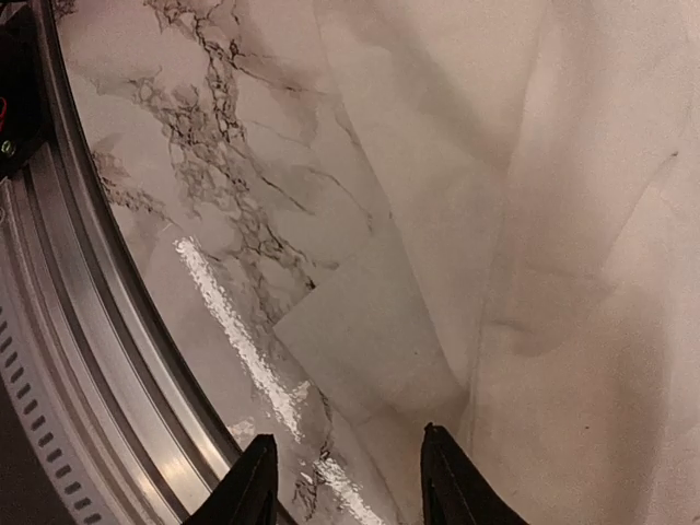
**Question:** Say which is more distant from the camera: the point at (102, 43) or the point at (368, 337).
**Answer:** point at (102, 43)

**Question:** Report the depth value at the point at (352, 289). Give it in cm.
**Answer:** 16.4

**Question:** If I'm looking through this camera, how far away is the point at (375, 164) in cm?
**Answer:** 17.2

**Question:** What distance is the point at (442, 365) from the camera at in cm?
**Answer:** 15.5

